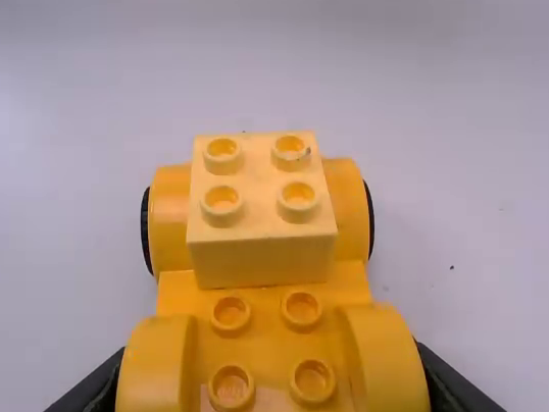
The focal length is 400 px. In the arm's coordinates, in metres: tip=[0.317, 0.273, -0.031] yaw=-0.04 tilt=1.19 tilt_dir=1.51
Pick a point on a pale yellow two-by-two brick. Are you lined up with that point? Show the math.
Pale yellow two-by-two brick: pixel (262, 227)
Going straight down, the gripper lands at: (274, 367)
Error right in the image: about -0.004 m
Error up in the image: about 0.017 m
Image right, in the arm's axes = (cos(yaw), sin(yaw)) = (cos(-0.04), sin(-0.04)) = (0.999, -0.040)
Image up, in the arm's axes = (-sin(yaw), cos(yaw)) = (0.040, 0.999)
Move = error right * image right + error up * image up = -0.004 * (0.999, -0.040) + 0.017 * (0.040, 0.999) = (-0.003, 0.017) m
Goal = tip + move = (0.317, 0.273) + (-0.003, 0.017) = (0.314, 0.290) m
Distance to move = sqrt((-0.003)^2 + 0.017^2) = 0.017 m
Lined up (within 0.02 m)? 0.017 < 0.02, so yes
